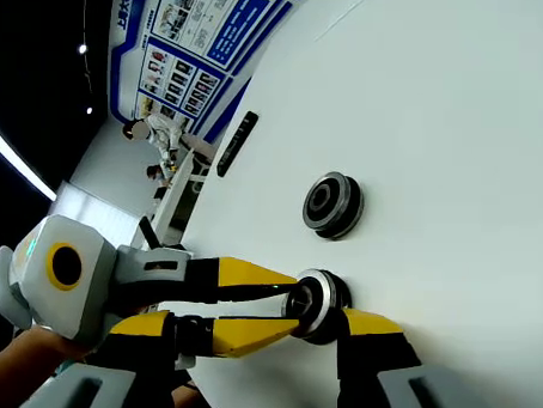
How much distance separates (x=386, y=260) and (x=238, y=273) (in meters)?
0.084

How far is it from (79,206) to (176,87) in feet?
8.220

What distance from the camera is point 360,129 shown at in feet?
0.634

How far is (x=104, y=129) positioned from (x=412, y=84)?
485.2 centimetres

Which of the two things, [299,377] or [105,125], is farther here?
[105,125]

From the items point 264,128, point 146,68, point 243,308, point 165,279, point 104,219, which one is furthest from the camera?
point 104,219

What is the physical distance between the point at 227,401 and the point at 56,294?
0.539 ft

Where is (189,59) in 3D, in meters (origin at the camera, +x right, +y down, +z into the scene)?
(-0.920, -1.657, 2.449)

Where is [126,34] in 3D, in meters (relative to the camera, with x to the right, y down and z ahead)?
(-1.704, -2.023, 2.140)

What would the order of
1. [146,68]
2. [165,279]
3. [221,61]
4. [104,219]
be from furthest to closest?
[104,219]
[146,68]
[221,61]
[165,279]

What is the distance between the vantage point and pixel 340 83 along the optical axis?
0.258 metres

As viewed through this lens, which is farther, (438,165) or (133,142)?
(133,142)

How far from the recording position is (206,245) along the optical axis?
1.386ft

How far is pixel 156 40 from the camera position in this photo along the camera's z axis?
2.219m

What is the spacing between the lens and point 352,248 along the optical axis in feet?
0.493

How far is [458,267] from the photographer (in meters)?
0.086

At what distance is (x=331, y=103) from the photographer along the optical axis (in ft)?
0.844

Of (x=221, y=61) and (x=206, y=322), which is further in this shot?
(x=221, y=61)

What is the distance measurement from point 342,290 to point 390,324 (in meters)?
0.044

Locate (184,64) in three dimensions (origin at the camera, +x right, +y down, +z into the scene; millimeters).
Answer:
(-1003, -1647, 2527)

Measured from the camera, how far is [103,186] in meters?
3.543

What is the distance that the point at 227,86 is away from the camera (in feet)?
9.102

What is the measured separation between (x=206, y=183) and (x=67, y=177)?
13.704ft
